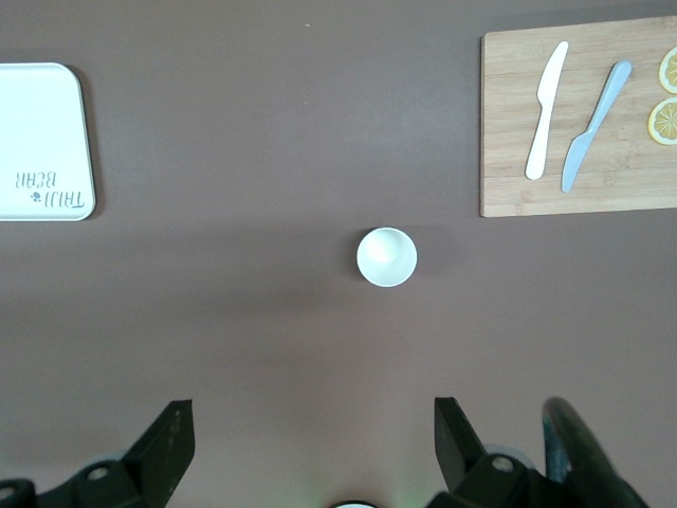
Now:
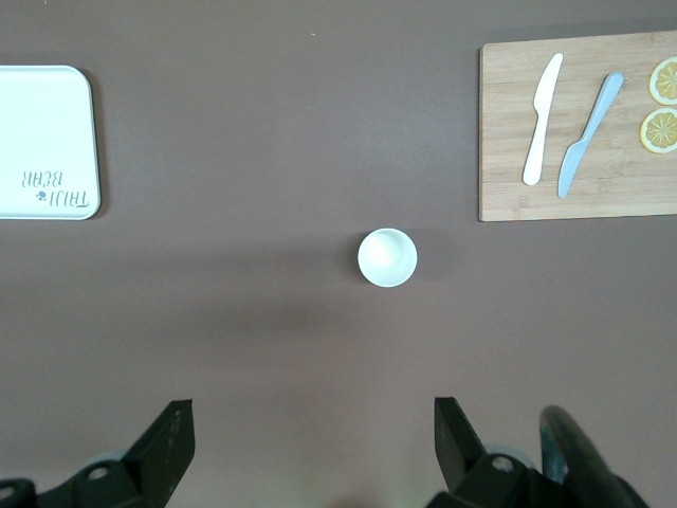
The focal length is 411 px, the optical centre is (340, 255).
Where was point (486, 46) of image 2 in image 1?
[487, 34]
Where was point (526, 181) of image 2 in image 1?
[529, 175]
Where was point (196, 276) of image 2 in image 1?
[194, 276]
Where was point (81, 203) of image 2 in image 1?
[77, 204]
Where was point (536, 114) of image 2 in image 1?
[540, 106]
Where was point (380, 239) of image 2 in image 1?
[379, 238]
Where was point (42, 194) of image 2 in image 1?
[37, 195]
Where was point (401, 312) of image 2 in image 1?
[402, 309]
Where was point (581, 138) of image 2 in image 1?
[586, 130]
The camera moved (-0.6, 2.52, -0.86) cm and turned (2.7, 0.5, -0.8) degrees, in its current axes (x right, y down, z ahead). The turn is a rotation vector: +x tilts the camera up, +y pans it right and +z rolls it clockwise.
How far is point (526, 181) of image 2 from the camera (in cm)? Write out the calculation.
Same point in image 1: (529, 175)
Lens distortion: small
Corrected for the turn = (529, 175) rotated by (-2.7, -0.5, 0.8) degrees = (524, 198)
Disparity in y = 198 − 181 = 17 px
Pixels from centre = 198 − 255 = -57 px
Depth = (focal length × move down − pixels from centre × move ahead) / disparity = (411 × 2.52 − (-57) × (-0.86)) / 17 = (1035.72 − 49.02) / 17 = 986.7 / 17 = 58.0 cm
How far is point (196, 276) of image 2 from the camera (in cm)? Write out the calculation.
Same point in image 1: (194, 276)
Lens distortion: small
Corrected for the turn = (194, 276) rotated by (-2.7, -0.5, 0.8) degrees = (189, 293)
Disparity in y = 293 − 276 = 17 px
Pixels from centre = 293 − 255 = 38 px
Depth = (focal length × move down − pixels from centre × move ahead) / disparity = (411 × 2.52 − 38 × (-0.86)) / 17 = (1035.72 − (-32.68)) / 17 = 1068.4 / 17 = 62.8 cm
